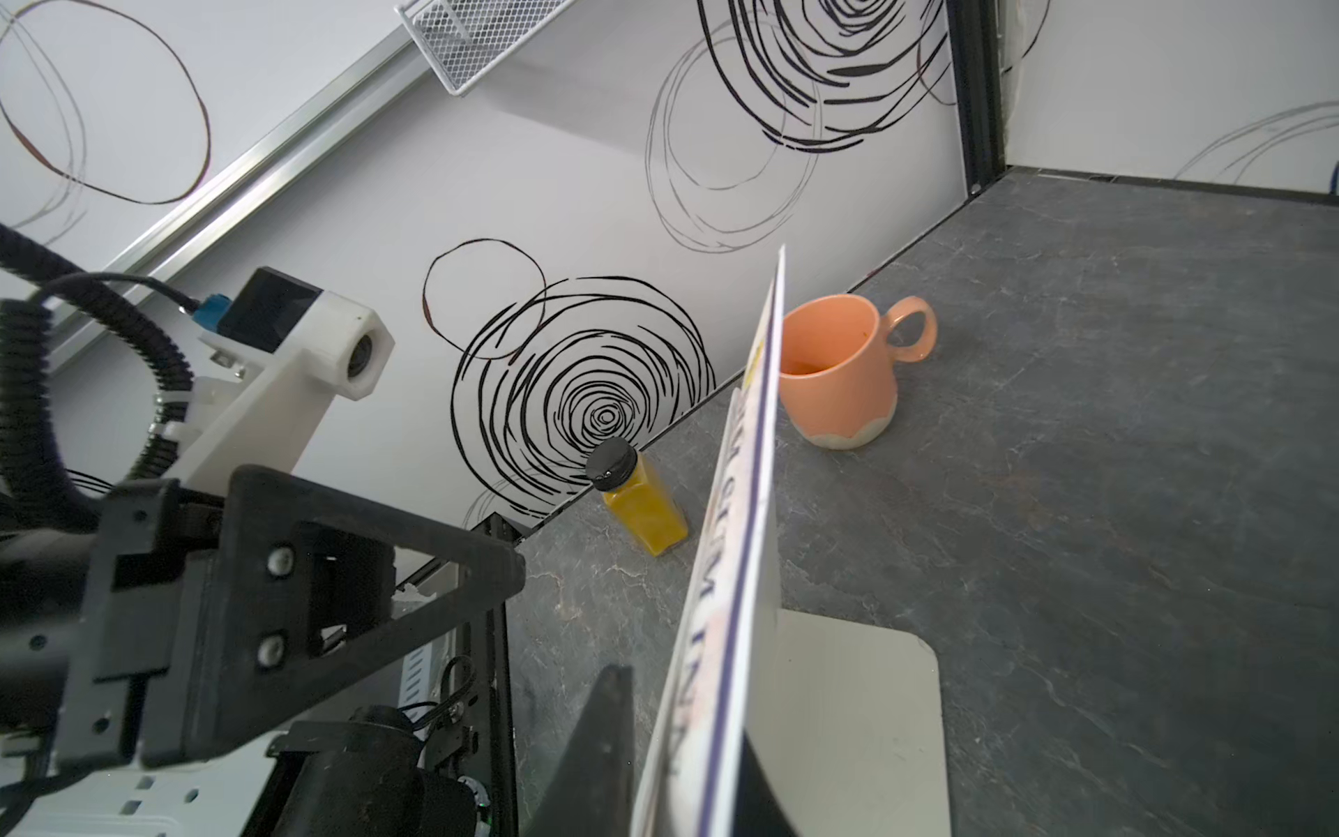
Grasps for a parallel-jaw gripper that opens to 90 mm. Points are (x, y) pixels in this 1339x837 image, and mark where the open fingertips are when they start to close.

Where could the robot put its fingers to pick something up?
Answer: [[596, 511], [657, 453]]

